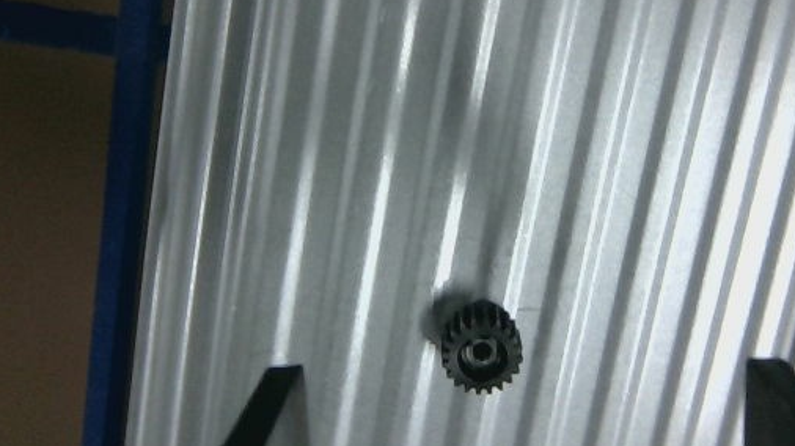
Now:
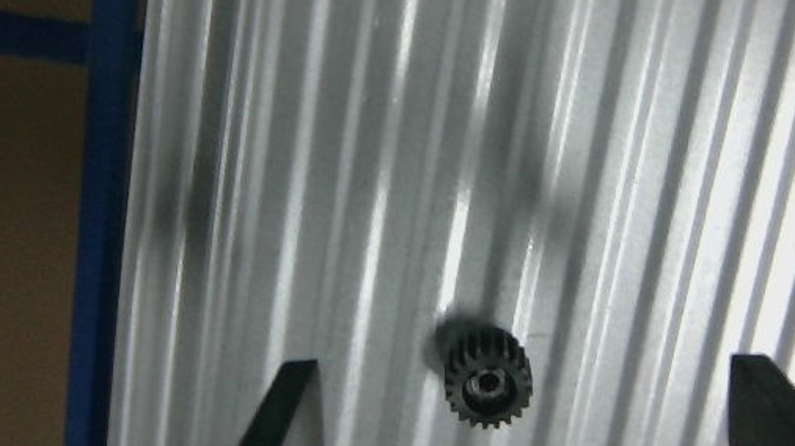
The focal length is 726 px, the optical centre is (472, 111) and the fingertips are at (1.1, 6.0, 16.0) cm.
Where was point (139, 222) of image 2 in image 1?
[162, 201]
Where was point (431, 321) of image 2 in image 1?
[429, 295]
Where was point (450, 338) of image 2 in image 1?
[446, 311]
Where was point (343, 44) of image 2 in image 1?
[352, 37]
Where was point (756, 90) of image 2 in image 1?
[728, 83]
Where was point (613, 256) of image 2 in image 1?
[597, 236]
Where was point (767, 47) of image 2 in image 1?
[738, 44]
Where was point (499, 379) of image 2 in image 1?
[492, 348]
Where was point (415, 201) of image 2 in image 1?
[416, 184]
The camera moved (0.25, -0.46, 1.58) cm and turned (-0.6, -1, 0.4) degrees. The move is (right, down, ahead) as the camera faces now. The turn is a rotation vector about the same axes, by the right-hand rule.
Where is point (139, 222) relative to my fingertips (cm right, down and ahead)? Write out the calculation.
In image 1: (162, 201)
Lens distortion: small
Without the rotation = (162, 201) rotated by (0.6, 1, -0.4) degrees = (178, 195)
Disparity in x = 178 - 139 = 39 px
Pixels from centre = 178 - 472 = -294 px
Depth = (focal length * move right - pixels from centre * move ahead) / disparity = (726 * 0.25 - (-294) * 1.58) / 39 = (181.5 - (-464.52)) / 39 = 646.02 / 39 = 16.6 cm
Right of the camera = (x - centre x) * depth / focal length = (139 - 472) * 16.6 / 726 = -7.6 cm
Down from the camera = (y - centre y) * depth / focal length = (222 - 111) * 16.6 / 726 = 2.5 cm
From the fingertips = (right, down, depth) - fingertips = (-7.6, 2.5, 16.6) - (1.1, 6.0, 16.0) = (-8.7, -3.5, 0.6) cm
Between the fingers? no
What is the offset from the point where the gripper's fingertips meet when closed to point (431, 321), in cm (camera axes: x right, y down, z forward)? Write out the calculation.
In image 1: (429, 295)
Lens distortion: small
Without the rotation = (429, 295) rotated by (0.6, 1, -0.4) degrees = (443, 287)
Disparity in y = 287 - 321 = -34 px
Pixels from centre = 287 - 111 = 176 px
Depth = (focal length * move down - pixels from centre * move ahead) / disparity = (726 * (-0.46) - 176 * 1.58) / (-34) = (-333.96 - 278.08) / (-34) = -612.04 / (-34) = 18.0 cm
Right of the camera = (x - centre x) * depth / focal length = (431 - 472) * 18.0 / 726 = -1.0 cm
Down from the camera = (y - centre y) * depth / focal length = (321 - 111) * 18.0 / 726 = 5.2 cm
From the fingertips = (right, down, depth) - fingertips = (-1.0, 5.2, 18.0) - (1.1, 6.0, 16.0) = (-2.1, -0.8, 2.0) cm
Between the fingers? no
